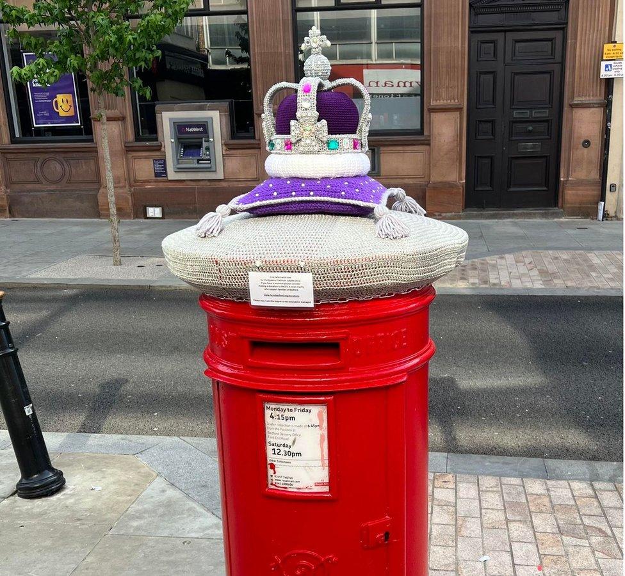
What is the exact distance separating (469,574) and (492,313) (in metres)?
4.46

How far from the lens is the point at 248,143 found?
12.9m

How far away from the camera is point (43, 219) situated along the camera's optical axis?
45.6 feet

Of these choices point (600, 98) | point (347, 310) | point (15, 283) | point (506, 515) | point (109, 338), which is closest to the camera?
point (347, 310)

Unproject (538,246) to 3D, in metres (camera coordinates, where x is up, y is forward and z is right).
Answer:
(0.64, 10.22, 3.46)

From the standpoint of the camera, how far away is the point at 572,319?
22.5 ft

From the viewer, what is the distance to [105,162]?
9.70m

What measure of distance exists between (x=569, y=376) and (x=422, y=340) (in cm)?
382

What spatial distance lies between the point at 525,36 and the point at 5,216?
433 inches

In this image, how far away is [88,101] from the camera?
44.8ft

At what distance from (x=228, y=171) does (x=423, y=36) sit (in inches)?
176

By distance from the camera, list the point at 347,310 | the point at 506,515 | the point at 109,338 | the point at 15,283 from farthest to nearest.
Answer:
the point at 15,283 > the point at 109,338 > the point at 506,515 > the point at 347,310

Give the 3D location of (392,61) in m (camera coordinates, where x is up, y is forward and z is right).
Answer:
(4.28, 12.58, 1.52)

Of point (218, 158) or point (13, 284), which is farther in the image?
point (218, 158)

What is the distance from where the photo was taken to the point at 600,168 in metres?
12.2

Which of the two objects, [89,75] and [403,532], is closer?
[403,532]

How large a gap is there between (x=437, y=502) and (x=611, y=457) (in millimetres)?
1310

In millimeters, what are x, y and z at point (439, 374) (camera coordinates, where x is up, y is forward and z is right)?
(-712, 5516, 1051)

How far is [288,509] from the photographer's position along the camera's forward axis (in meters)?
2.02

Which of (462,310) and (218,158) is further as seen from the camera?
(218,158)

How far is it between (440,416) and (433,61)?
908cm

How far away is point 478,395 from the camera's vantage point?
5074mm

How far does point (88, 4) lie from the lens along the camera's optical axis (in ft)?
29.2
